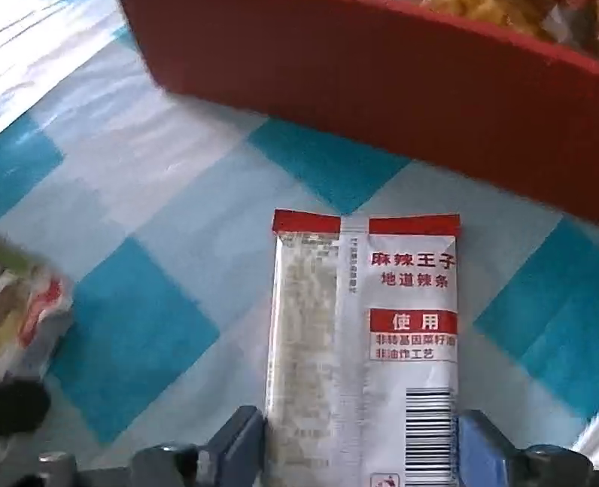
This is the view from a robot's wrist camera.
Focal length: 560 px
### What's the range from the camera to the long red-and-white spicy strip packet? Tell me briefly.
Its depth is about 6 inches.

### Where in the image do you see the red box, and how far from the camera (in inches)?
column 428, row 84, 7 inches

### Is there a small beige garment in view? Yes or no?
No.

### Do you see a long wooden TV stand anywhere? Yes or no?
No.

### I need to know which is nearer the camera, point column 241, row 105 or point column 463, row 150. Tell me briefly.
Should be point column 463, row 150.

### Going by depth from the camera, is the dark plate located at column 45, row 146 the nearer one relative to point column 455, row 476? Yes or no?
I'd need a view that shows the dark plate, and this one doesn't.

